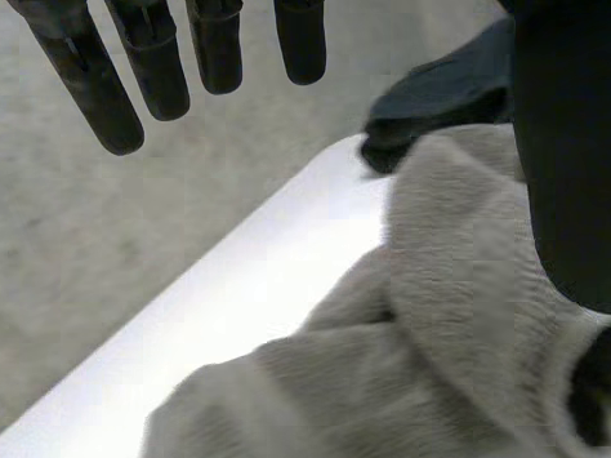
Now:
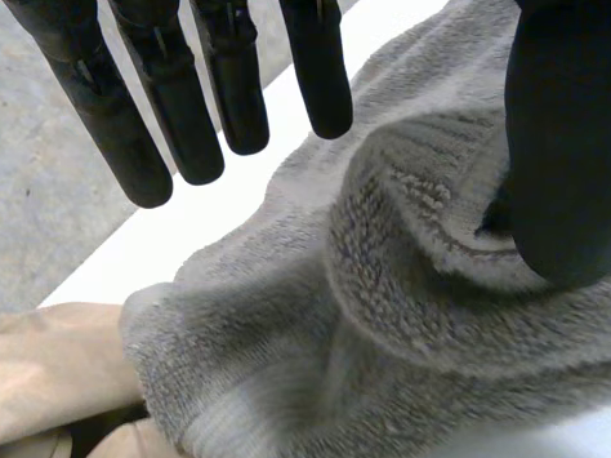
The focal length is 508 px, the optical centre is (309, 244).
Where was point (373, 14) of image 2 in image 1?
[209, 283]
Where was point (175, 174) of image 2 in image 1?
out of view
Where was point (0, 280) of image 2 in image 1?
out of view
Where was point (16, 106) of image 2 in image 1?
out of view
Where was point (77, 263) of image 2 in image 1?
out of view
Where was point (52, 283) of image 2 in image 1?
out of view
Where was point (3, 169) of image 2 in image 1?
out of view
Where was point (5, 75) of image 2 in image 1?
out of view
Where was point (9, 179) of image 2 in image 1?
out of view
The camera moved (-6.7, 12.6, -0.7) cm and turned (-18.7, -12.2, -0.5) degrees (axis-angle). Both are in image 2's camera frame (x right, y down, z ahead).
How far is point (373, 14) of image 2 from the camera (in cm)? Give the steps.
Match in image 1: (209, 283)
Lens distortion: small
Corrected for the turn = (209, 283) rotated by (18.7, 12.2, 0.5) degrees = (319, 114)
Shift in y = 114 − 14 = 100 px
Pixels from centre = 114 − 244 = -130 px
Depth = (focal length × move down − pixels from centre × move ahead) / shift = (508 × 12.6 − (-130) × (-0.7)) / 100 = (6400.8 − 91) / 100 = 6309.8 / 100 = 63.1 cm
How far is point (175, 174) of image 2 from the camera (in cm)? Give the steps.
Match in image 1: out of view, so can't triangulate
Depth ≈ 64.3 cm
